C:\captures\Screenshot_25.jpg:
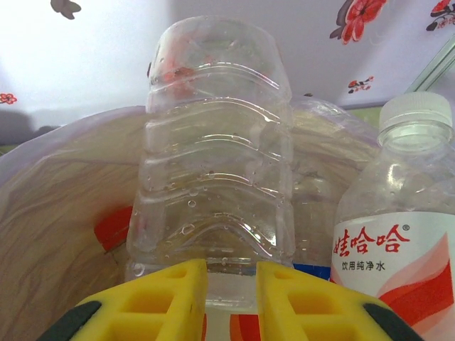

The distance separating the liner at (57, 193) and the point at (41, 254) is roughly 4.3 centimeters.
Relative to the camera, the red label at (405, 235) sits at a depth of 9.7 centimeters.
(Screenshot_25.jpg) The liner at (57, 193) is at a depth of 14.4 centimeters.
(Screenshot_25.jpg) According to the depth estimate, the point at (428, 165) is 11.9 centimeters from the camera.
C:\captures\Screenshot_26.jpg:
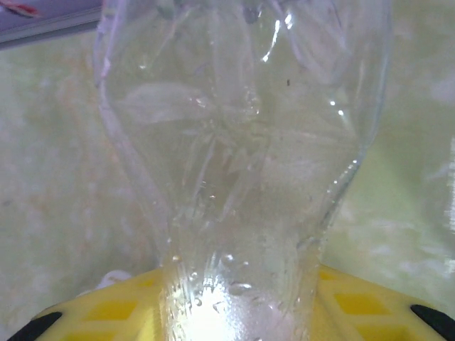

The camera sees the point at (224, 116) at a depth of 22.0 centimeters.
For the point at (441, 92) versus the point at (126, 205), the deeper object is the point at (126, 205).
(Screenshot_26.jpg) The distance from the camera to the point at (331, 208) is 20.0 centimeters.
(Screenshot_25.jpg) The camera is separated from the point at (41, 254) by 15.7 centimeters.
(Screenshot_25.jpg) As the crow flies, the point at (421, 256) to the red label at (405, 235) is 0.8 centimeters.
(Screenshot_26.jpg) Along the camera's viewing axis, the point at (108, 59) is 26.4 centimeters out.
